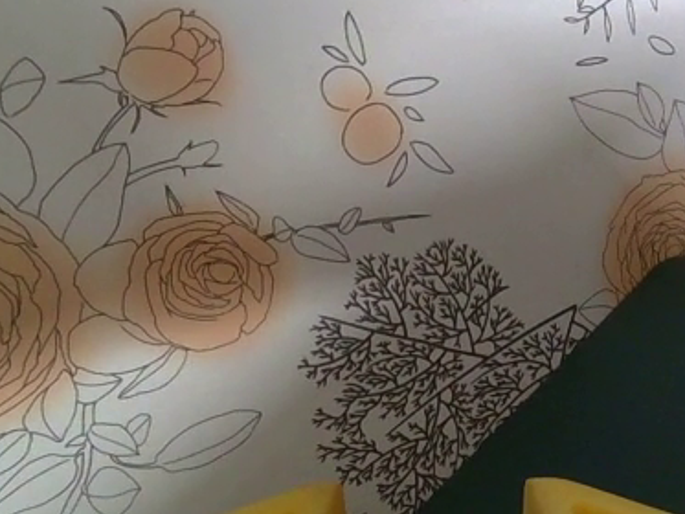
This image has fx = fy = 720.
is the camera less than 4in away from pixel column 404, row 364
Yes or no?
No.
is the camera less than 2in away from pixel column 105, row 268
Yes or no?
No.
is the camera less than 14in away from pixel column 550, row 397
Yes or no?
Yes.
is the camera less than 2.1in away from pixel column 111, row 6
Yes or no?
No.
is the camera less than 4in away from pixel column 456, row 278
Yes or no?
No.
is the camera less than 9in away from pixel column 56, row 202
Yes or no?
Yes.
